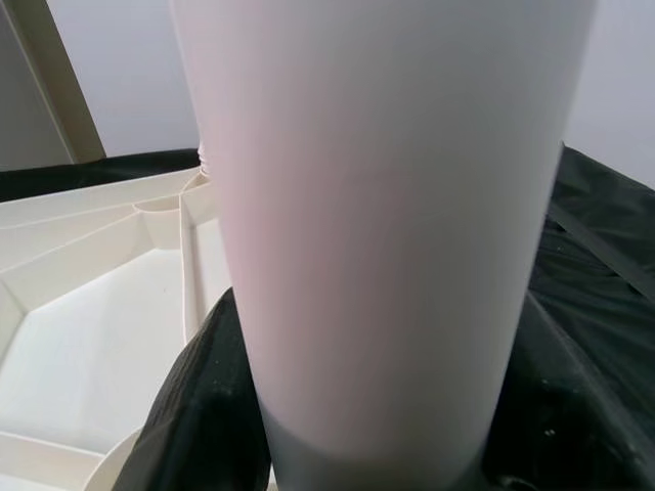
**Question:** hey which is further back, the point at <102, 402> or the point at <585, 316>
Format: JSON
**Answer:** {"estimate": "point at <585, 316>"}

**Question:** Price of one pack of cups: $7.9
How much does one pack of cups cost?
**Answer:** $7.9

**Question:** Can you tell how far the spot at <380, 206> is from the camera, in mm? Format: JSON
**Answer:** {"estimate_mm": 48}

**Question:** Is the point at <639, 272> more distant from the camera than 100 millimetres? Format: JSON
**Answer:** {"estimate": true}

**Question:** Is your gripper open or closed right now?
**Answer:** It is partly open, with its dark fingers apart on either side of a pale object.

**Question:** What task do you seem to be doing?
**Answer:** I seem to be picking up or moving a smooth, pale, tapered object like a cup, next to a white compartment tray.

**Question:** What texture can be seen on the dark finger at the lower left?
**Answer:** It has fine ridges or lines running along it.

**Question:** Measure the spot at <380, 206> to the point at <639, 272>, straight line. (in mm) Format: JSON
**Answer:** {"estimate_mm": 281}

